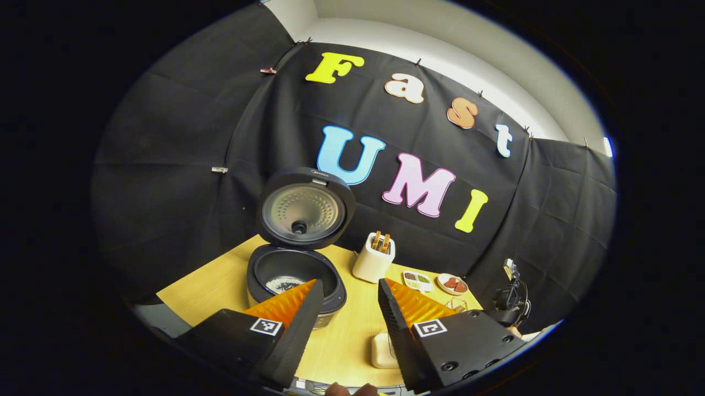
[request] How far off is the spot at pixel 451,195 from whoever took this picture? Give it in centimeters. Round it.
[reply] roughly 91 cm
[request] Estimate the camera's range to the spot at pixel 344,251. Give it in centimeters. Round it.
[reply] roughly 86 cm
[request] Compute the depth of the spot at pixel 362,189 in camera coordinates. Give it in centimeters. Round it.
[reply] roughly 91 cm
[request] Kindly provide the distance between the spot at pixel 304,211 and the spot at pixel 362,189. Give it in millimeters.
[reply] roughly 525 mm
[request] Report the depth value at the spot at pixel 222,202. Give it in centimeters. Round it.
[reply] roughly 81 cm
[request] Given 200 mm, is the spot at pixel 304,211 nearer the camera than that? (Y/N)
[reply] N
